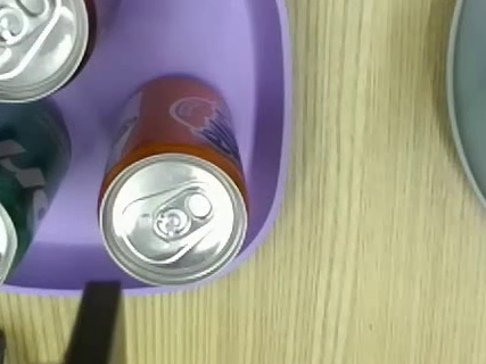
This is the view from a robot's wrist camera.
Query: The tray near <186, 8> and the point at <225, 8>: distance? (in metres)
Result: 0.018 meters
Query: What's the range from the camera to the tray near <186, 8>? (in metres)
Result: 0.377 meters
Query: Tell me the distance between the point at <187, 304> and the point at <253, 0>. (in metres)
Result: 0.157 meters
